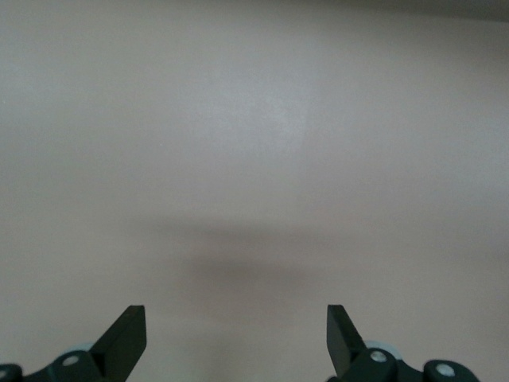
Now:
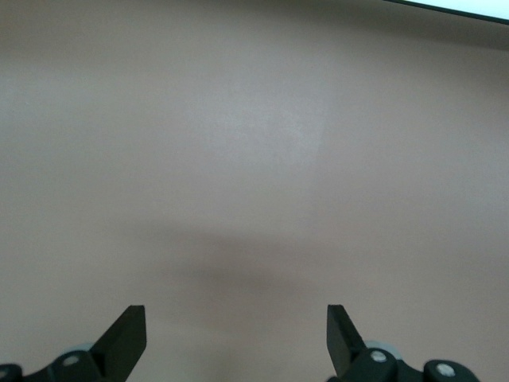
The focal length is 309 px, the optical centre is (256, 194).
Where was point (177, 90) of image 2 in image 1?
[156, 80]
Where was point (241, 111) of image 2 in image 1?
[223, 99]
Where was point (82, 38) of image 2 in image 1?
[55, 31]
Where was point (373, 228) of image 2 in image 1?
[364, 212]
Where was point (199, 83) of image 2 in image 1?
[178, 72]
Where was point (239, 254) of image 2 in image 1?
[229, 244]
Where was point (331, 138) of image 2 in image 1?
[316, 122]
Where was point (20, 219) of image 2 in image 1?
[7, 220]
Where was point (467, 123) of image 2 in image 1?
[457, 99]
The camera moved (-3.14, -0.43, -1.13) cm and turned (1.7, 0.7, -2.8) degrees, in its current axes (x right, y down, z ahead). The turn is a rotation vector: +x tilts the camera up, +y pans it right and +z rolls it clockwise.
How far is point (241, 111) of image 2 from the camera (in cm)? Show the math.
Match in image 1: (223, 99)
Lens distortion: small
With the camera's turn undone = (223, 99) rotated by (-1.7, -0.7, 2.8) degrees = (224, 107)
Parallax in x = 224 − 241 = -17 px
Pixels from centre = 224 − 256 = -32 px
Depth = (focal length × move right − pixels from centre × move ahead) ÷ parallax = (309 × (-3.14) − (-32) × (-1.13)) ÷ (-17) = (-970.26 − 36.16) ÷ (-17) = -1006.42 ÷ (-17) = 59.2 cm
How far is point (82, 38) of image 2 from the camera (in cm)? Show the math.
Match in image 1: (55, 31)
Lens distortion: small
With the camera's turn undone = (55, 31) rotated by (-1.7, -0.7, 2.8) degrees = (61, 32)
Parallax in x = 61 − 82 = -21 px
Pixels from centre = 61 − 256 = -195 px
Depth = (focal length × move right − pixels from centre × move ahead) ÷ parallax = (309 × (-3.14) − (-195) × (-1.13)) ÷ (-21) = (-970.26 − 220.35) ÷ (-21) = -1190.61 ÷ (-21) = 56.7 cm
